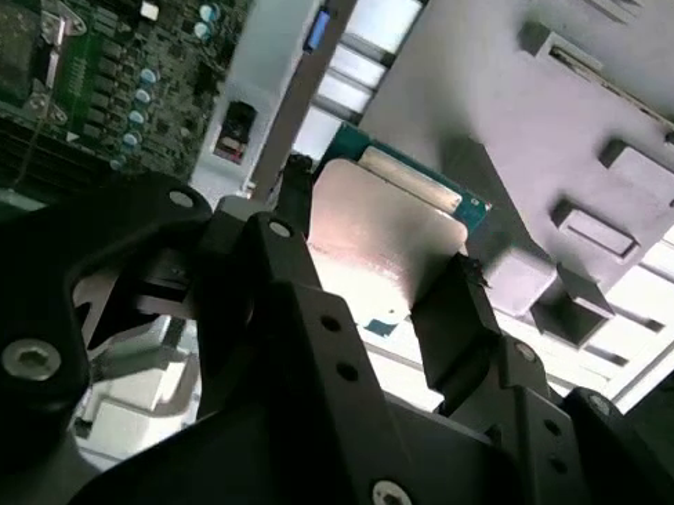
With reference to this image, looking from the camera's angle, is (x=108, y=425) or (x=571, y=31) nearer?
(x=108, y=425)

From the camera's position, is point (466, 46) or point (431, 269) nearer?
point (431, 269)

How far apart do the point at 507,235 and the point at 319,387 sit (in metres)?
0.18

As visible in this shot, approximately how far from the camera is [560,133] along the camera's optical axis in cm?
33.9

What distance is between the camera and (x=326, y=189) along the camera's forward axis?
0.452ft

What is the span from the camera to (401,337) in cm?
43.0

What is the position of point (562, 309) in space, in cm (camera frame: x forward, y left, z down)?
(39.7, -16.4, 4.2)

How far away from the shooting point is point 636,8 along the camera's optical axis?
0.29m

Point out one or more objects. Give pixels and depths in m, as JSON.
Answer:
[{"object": "cpu", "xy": [384, 228], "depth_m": 0.141}]

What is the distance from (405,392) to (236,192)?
1.061 feet

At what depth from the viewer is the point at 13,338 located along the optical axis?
6.3 cm

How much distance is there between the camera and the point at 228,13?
0.30 meters

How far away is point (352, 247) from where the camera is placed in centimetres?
14.0

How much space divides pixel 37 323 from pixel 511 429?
73 mm

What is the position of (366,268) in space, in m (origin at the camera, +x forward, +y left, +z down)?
(0.143, -0.008, 0.004)

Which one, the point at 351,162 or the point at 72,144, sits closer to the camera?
the point at 351,162

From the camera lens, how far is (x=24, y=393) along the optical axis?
0.06m

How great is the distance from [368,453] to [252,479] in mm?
14
